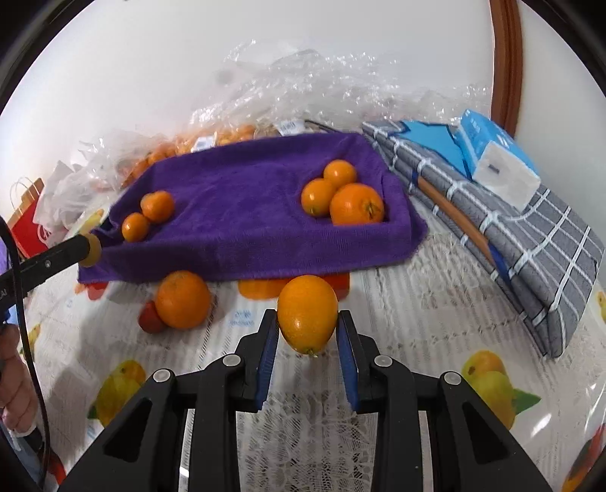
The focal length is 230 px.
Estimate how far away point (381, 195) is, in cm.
19.1
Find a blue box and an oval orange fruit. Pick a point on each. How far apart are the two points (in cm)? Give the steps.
Blue box: pixel (496, 167), depth ≈ 17.5 cm
Oval orange fruit: pixel (308, 313), depth ≈ 10.2 cm
Gap across the image ≈ 23.6 cm
Depth gap = 17.5 − 10.2 = 7.3 cm
Distance = √(gap across the image² + depth gap²) = √(23.6² + 7.3²) = 24.7 cm
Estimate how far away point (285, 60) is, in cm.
32.2
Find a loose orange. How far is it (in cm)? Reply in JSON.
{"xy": [182, 300], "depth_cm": 13.4}
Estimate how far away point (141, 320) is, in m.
0.13
